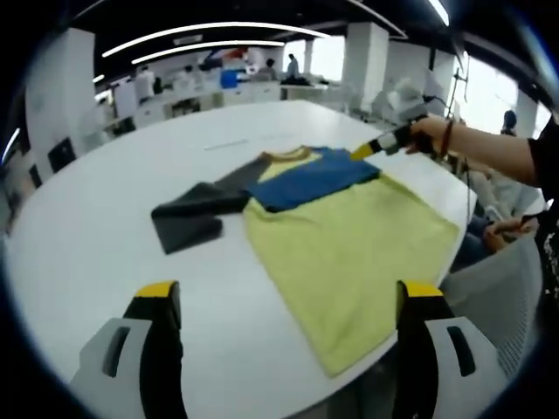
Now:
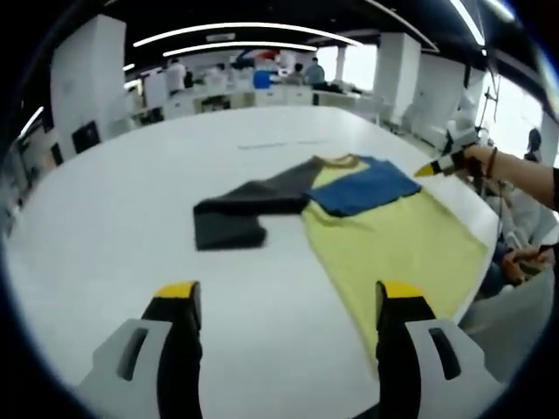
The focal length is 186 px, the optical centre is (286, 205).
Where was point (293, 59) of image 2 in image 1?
[260, 56]
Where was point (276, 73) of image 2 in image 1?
[244, 71]
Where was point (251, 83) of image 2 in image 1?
[219, 83]
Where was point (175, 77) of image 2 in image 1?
[144, 84]
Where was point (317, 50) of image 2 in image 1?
[285, 45]
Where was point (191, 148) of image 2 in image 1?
[160, 154]
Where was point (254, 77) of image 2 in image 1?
[221, 77]
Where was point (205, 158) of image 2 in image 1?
[173, 162]
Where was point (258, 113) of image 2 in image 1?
[222, 114]
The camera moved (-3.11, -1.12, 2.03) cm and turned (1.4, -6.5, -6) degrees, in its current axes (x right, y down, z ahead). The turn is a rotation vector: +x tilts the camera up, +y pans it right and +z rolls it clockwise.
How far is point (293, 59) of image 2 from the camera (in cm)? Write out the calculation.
In image 1: (260, 56)
Lens distortion: too large to triangulate
Depth by eye ≈ 465.0 cm
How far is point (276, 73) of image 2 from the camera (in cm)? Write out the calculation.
In image 1: (244, 71)
Lens distortion: too large to triangulate
Depth by eye ≈ 473.6 cm
